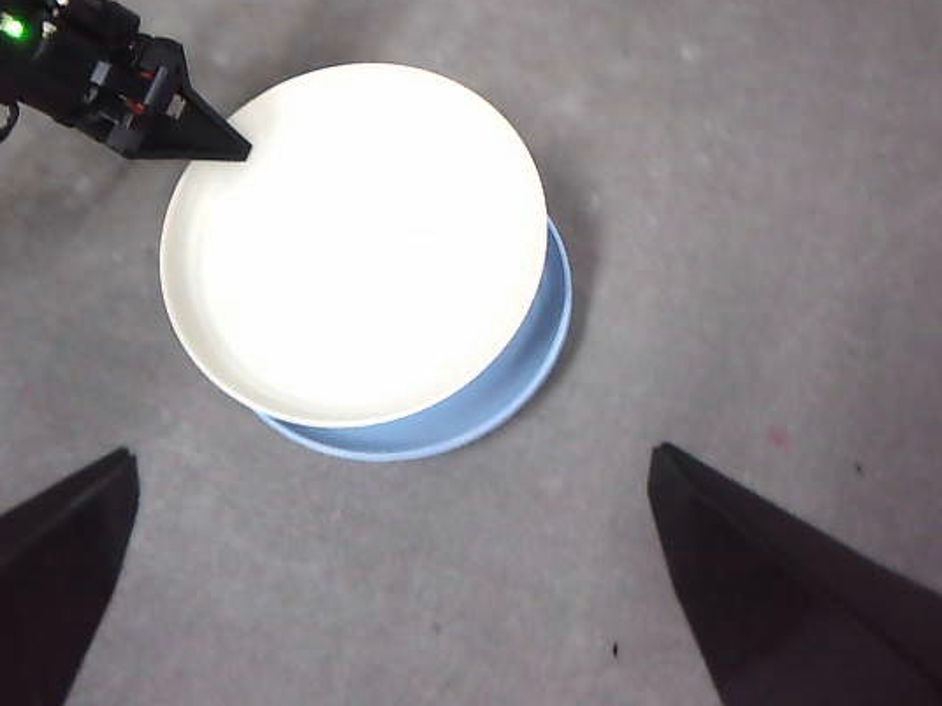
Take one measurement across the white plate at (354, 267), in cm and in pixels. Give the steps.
Real size ≈ 20.0 cm
Edges: (216, 384), (493, 107)
Size in pixels = √((493 - 216)² + (384 - 107)²) = 392 px
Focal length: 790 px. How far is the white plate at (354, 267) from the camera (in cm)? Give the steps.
Depth = focal length × real size / size in pixels = 790 × 20.0 / 392 = 40.3 cm
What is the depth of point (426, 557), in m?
0.39
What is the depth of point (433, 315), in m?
0.42
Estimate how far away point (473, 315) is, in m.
0.41
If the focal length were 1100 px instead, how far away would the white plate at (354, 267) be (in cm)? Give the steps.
Depth = focal length × real size / size in pixels = 1100 × 20.0 / 392 = 56.1 cm
